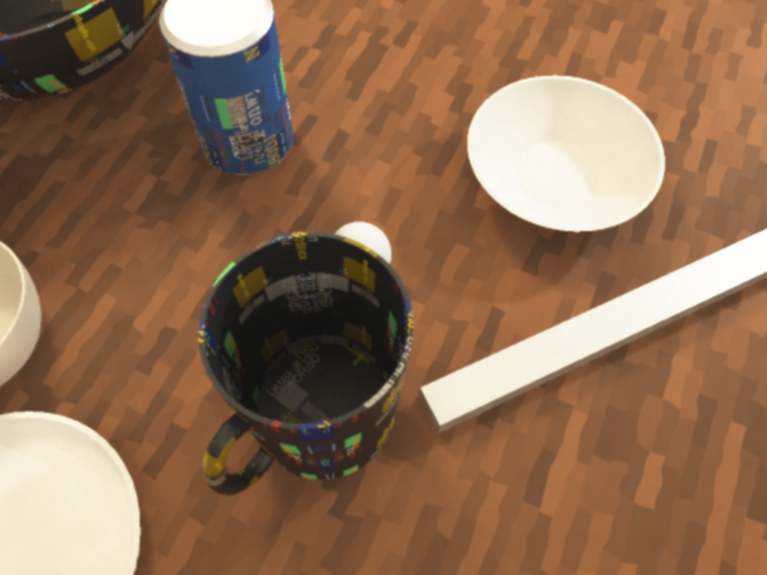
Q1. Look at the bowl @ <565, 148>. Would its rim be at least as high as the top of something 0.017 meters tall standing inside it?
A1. yes

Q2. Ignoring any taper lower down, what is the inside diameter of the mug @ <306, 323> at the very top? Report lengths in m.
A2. 0.091 meters

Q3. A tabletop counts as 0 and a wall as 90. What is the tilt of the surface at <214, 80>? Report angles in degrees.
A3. 90 deg

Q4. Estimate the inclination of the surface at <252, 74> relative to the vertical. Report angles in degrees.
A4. 0 deg

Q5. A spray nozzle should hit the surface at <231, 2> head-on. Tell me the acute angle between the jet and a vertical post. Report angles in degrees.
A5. 0 deg

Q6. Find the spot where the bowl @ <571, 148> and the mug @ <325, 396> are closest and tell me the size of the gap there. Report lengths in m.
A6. 0.118 meters

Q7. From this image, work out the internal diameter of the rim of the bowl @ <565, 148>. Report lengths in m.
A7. 0.124 meters

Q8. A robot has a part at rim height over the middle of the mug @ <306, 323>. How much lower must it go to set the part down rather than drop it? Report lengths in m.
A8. 0.115 meters

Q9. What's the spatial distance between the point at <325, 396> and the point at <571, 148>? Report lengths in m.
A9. 0.246 meters

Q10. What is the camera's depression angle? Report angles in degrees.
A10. 63 deg

